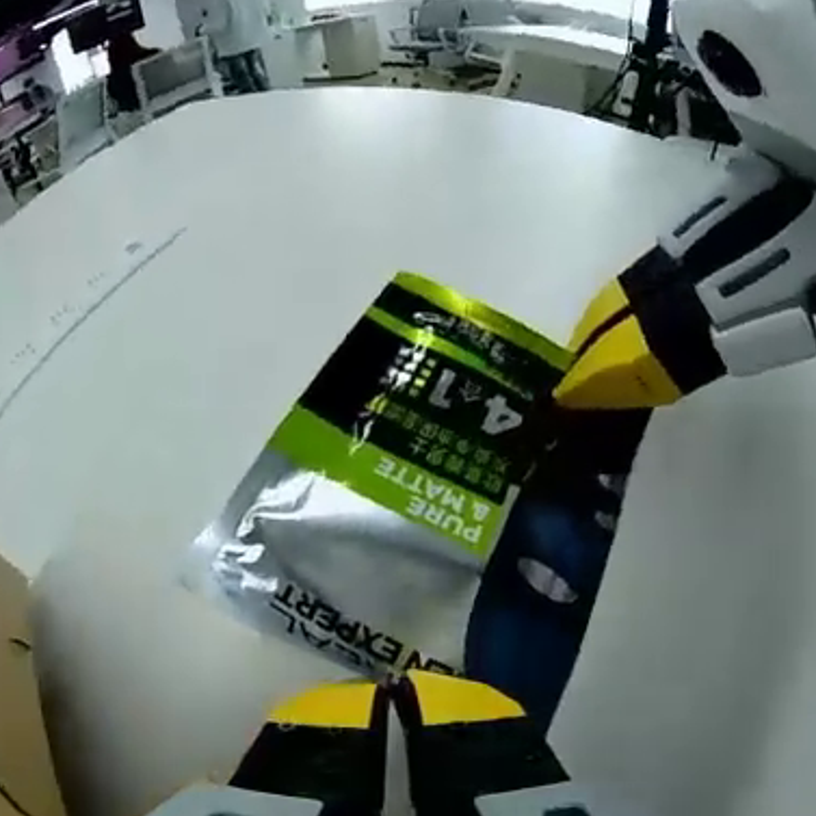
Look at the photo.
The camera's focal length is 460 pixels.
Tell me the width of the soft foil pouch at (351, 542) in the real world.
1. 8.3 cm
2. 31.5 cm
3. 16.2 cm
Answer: 1
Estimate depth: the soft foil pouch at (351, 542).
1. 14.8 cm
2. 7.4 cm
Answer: 1
